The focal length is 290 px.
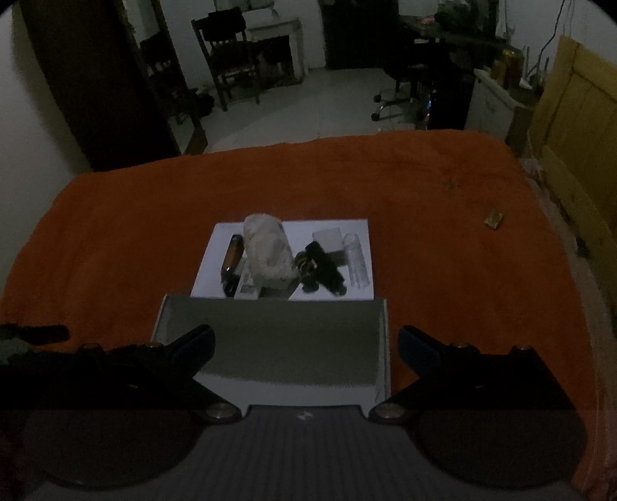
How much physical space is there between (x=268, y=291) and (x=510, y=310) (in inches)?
20.04

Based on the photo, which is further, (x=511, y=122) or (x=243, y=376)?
(x=511, y=122)

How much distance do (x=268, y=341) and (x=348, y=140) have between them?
0.690 meters

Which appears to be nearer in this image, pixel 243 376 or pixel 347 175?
pixel 243 376

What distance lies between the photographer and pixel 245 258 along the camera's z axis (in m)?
0.621

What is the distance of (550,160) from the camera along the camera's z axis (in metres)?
0.632

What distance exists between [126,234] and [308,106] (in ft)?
6.030

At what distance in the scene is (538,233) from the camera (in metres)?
0.586

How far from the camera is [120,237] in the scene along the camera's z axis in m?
0.778

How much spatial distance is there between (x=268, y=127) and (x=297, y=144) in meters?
1.245

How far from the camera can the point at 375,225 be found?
26.49 inches

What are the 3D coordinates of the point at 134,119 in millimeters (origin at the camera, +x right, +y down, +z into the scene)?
(-948, -755, 1216)

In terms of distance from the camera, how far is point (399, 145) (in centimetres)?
84.2

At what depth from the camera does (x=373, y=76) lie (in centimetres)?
235.4

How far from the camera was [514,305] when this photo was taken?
1.639 feet

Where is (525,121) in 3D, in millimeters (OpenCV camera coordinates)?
(764, -490, 730)

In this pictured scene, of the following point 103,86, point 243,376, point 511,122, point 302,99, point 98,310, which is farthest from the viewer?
point 302,99
